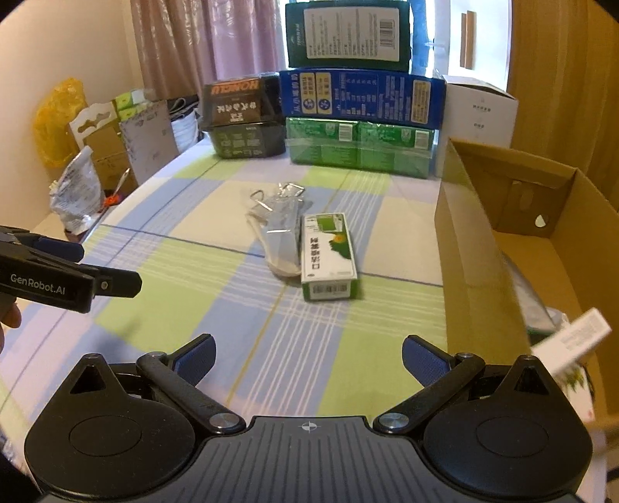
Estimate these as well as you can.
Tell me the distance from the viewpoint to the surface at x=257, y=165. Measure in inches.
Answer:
21.5 inches
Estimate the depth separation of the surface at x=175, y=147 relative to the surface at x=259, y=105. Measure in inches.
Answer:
32.8 inches
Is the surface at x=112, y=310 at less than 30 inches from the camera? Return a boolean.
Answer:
true
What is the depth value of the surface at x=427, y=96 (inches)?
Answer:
14.5 inches
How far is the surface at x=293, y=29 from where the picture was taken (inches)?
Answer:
13.9 inches
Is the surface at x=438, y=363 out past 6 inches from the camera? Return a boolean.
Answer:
false
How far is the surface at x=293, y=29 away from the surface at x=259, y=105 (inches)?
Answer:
6.5 inches
